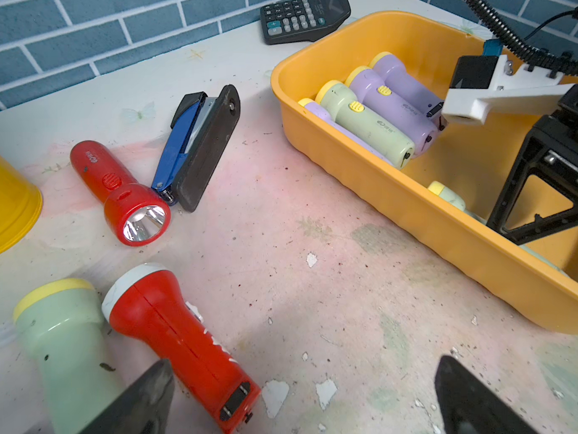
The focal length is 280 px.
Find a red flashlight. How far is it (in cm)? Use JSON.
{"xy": [180, 337], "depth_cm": 18.2}
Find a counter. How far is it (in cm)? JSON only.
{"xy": [346, 279], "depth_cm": 24.3}
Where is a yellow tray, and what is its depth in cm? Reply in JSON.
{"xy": [412, 215], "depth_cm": 23.3}
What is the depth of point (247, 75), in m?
0.418
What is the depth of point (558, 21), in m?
0.492
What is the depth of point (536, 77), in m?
0.198
